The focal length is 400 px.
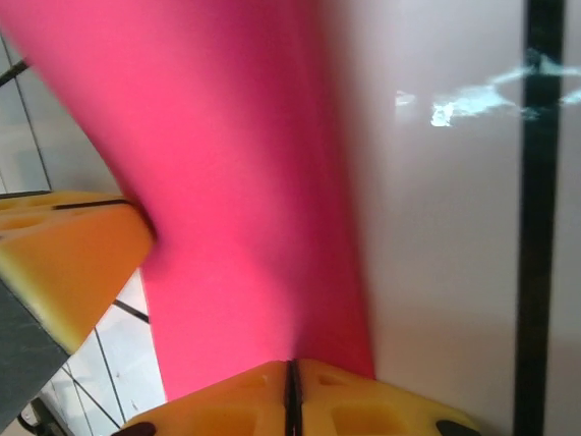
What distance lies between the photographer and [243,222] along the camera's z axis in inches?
3.43

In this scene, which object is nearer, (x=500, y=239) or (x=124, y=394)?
(x=500, y=239)

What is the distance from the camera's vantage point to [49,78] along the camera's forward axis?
5.54 inches

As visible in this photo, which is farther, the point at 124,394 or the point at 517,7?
the point at 124,394

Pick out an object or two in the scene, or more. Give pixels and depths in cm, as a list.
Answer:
- sheet (247, 187): 8.2 cm

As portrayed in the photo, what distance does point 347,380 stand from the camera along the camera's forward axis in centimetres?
7.6

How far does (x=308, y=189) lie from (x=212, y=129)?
2.7cm

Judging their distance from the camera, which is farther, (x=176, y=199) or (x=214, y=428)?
(x=176, y=199)

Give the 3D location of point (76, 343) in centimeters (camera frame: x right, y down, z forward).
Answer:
(-5.6, 3.3, 10.3)

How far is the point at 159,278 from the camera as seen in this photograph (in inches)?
5.07

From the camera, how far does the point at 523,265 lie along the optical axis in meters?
0.05

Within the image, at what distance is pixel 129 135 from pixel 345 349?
8.0 cm

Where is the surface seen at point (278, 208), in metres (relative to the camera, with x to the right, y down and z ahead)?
(-0.002, -0.002, 0.078)

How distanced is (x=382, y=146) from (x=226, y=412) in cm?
5.2

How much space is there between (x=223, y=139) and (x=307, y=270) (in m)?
0.03

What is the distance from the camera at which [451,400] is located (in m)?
0.07

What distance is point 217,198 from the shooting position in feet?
0.30

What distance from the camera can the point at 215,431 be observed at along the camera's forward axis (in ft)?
0.23
